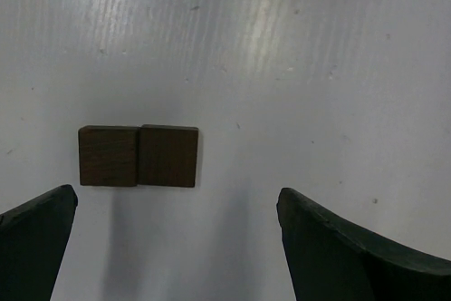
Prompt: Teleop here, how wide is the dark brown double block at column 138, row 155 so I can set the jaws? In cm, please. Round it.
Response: 3 centimeters

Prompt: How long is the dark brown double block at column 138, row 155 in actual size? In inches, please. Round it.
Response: 2 inches

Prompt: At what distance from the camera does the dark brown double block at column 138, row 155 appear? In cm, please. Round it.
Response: 18 centimeters

